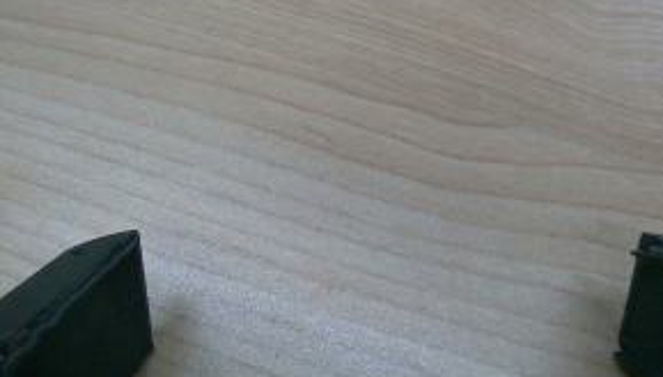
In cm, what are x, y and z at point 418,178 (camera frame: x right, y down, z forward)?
(2.0, -0.2, 11.2)

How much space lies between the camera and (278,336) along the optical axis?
9.5 centimetres

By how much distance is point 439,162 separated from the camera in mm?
114

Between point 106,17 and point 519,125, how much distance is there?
0.370 ft

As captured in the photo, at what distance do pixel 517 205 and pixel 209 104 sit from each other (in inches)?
2.98

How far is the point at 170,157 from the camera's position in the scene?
11.6 cm

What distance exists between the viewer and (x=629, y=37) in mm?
132

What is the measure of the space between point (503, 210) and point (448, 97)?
0.032 metres

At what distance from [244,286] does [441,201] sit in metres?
0.046

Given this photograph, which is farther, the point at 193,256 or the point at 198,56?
the point at 198,56

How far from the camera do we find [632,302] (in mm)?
78

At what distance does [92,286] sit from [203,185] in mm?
47

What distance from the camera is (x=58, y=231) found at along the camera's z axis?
107mm

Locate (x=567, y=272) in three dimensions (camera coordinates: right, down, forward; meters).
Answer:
(0.048, 0.017, 0.100)

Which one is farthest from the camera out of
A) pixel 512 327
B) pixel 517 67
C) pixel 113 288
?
pixel 517 67

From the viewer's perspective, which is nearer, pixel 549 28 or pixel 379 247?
pixel 379 247

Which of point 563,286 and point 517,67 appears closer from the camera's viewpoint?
point 563,286

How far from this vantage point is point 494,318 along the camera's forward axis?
96mm

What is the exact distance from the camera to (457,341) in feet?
0.308

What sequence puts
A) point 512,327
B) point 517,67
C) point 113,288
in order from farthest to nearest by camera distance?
point 517,67 > point 512,327 > point 113,288

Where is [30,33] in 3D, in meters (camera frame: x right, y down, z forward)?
(-0.081, -0.042, 0.137)

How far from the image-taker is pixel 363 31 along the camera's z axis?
0.135 metres
